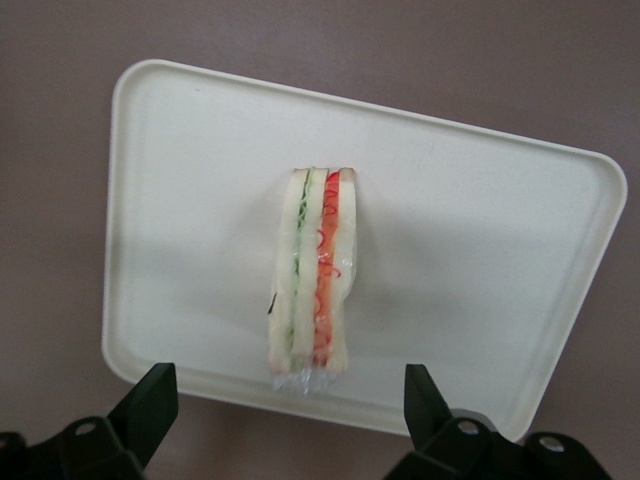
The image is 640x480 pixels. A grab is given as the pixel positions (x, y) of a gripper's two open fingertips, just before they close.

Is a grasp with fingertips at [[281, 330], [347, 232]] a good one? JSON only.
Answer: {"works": false, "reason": "finger_hits_object"}

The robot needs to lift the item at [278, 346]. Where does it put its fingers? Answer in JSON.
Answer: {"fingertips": [[261, 265], [369, 275]]}

